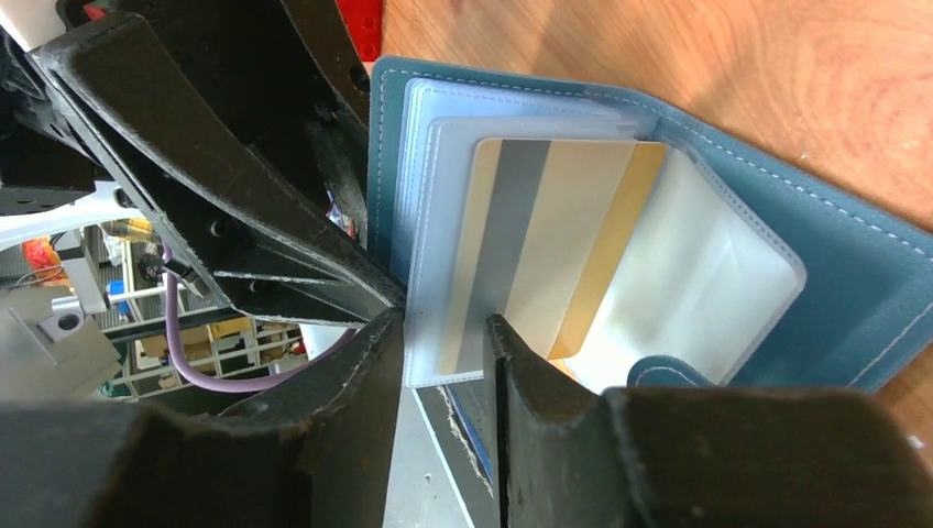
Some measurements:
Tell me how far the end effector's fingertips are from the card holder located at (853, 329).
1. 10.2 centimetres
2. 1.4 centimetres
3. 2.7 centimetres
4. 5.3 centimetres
1
